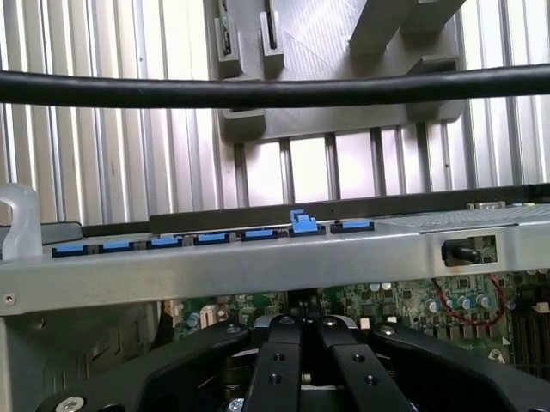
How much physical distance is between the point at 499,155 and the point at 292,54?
199mm

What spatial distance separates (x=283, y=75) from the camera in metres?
0.284

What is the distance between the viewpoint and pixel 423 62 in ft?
0.802

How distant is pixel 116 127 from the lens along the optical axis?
0.293 metres

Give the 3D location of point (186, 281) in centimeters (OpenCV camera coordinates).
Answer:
(-3.1, 2.6, 11.9)

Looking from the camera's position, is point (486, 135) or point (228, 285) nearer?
point (228, 285)

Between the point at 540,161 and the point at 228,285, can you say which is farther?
the point at 540,161

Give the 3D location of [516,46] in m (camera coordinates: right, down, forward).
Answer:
(0.211, -0.142, 0.291)

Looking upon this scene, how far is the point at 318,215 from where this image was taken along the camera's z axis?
274 millimetres

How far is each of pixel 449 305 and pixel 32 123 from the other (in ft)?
1.254

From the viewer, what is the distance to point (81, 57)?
0.293 metres

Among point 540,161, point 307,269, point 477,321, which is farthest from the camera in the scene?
point 540,161

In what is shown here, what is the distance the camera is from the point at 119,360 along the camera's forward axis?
20.9 centimetres

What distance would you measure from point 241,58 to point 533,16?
25.6 centimetres

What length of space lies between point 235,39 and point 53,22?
169 millimetres

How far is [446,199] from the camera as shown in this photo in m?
0.271

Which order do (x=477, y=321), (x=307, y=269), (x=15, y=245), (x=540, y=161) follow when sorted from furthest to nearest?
(x=540, y=161)
(x=477, y=321)
(x=15, y=245)
(x=307, y=269)

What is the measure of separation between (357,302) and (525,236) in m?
0.166

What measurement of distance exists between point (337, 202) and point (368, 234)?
0.148 metres

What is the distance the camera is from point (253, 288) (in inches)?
4.70

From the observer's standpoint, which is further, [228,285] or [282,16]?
[282,16]

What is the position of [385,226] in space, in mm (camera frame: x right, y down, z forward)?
(54, 8, 163)

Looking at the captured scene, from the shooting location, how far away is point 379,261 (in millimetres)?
119
